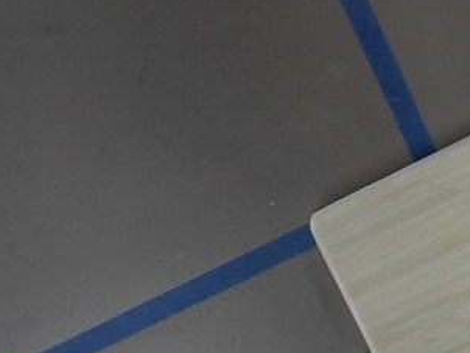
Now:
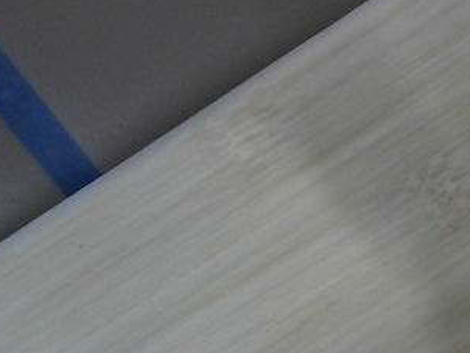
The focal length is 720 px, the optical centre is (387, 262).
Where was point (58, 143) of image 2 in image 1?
[419, 128]
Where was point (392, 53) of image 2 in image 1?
out of view
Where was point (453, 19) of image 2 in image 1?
out of view
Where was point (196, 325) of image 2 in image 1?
out of view
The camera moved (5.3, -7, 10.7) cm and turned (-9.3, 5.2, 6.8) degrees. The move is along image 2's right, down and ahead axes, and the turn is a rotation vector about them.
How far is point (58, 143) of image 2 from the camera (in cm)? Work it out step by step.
Match in image 1: (419, 128)
Lens distortion: small
With the camera's turn undone = (419, 128) rotated by (9.3, -5.2, -6.8) degrees = (330, 3)
Shift in x = 330 - 58 = 272 px
Pixels from centre = 330 - 387 = -57 px
Depth = (focal length * move right - pixels from centre * move ahead) / shift = (720 * 5.3 - (-57) * 10.7) / 272 = (3816 - (-609.9)) / 272 = 4425.9 / 272 = 16.3 cm
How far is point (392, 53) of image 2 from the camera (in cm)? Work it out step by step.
Match in image 1: out of view, so can't triangulate
Depth ~ 15.6 cm
